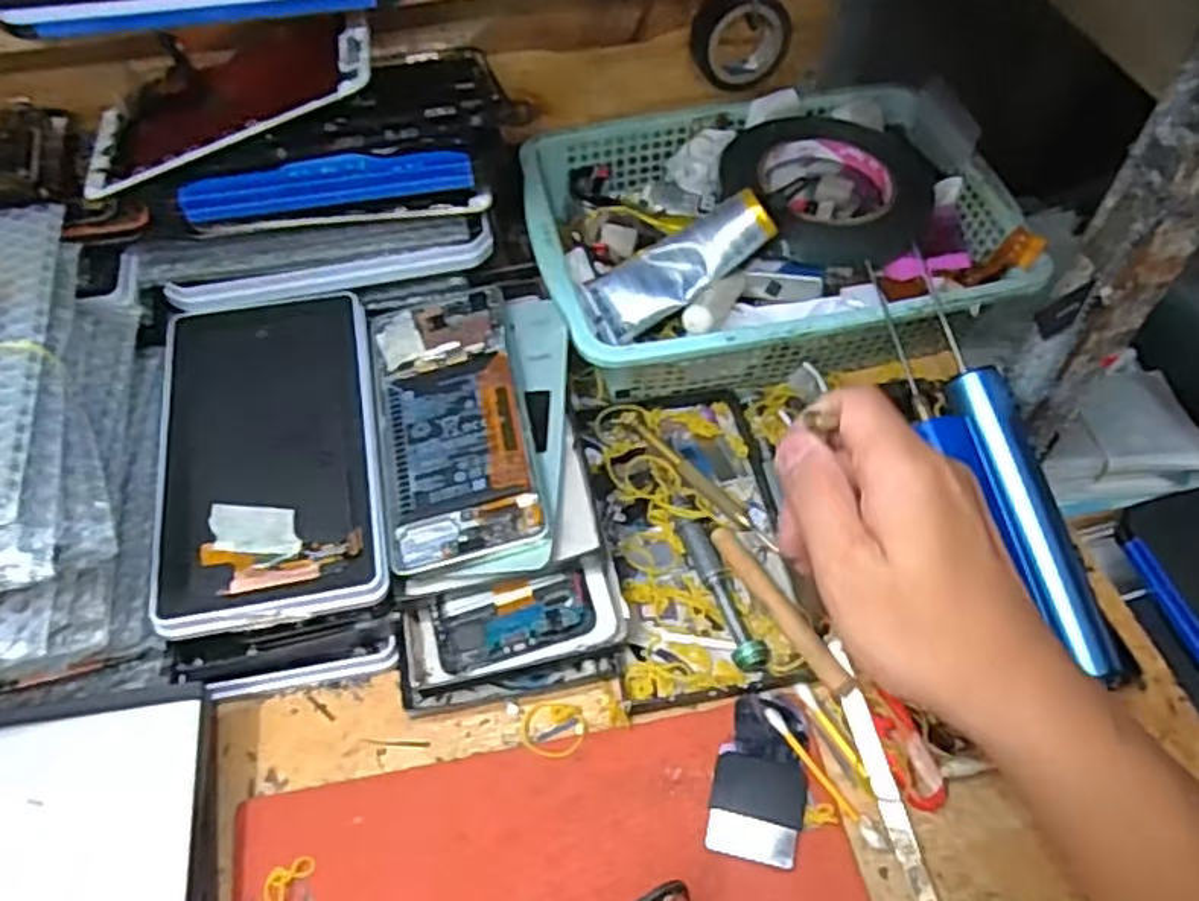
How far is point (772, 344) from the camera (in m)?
0.486
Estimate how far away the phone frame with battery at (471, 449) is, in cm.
43.3
